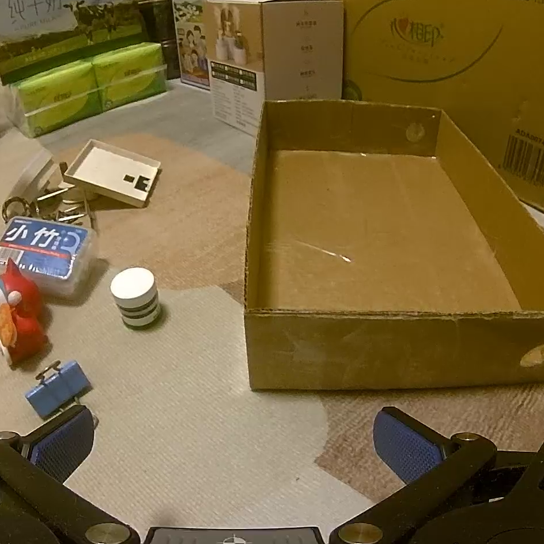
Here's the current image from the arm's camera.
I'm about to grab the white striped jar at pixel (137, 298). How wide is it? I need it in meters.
0.03 m
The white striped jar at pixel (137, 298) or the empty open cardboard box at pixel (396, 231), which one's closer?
the white striped jar
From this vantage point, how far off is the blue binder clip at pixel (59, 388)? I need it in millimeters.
248 mm
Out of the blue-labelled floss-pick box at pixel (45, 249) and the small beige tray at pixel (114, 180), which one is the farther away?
the small beige tray
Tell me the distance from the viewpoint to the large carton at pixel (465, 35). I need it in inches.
13 in
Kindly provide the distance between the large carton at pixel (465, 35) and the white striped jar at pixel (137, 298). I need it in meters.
0.42 m
